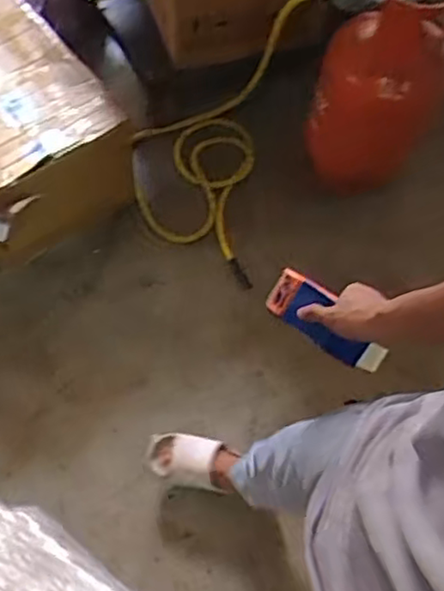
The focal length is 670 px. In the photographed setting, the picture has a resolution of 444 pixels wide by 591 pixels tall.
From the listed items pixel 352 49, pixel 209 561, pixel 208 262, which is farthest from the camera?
pixel 208 262

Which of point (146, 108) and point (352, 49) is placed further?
point (146, 108)

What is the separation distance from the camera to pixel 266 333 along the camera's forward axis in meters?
1.623

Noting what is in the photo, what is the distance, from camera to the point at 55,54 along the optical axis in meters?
1.632

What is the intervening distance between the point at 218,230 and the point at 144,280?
0.244 meters

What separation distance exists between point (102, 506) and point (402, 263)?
3.224 feet

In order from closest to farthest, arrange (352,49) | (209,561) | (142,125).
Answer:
(209,561) → (352,49) → (142,125)

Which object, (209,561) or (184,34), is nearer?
(209,561)

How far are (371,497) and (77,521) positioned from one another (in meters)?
1.006

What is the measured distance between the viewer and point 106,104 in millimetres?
1577

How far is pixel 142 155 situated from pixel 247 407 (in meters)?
0.756

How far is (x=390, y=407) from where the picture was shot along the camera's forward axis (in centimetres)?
69.5

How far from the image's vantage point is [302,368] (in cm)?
155.0

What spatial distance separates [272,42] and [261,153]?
28.3 cm

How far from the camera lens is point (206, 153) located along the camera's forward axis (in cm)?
182.4

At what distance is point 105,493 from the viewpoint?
1432mm

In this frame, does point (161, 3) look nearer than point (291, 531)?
No

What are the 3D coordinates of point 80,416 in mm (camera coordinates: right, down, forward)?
(-327, 280, 1509)

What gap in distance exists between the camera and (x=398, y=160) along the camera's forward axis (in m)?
1.741

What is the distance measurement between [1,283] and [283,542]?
0.902 metres

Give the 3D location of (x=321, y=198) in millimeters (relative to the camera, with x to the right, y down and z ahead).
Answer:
(257, -250, 1760)

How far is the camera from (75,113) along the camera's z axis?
5.140ft

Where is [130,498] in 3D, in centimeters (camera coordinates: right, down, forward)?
(-20.1, 44.5, 142.5)
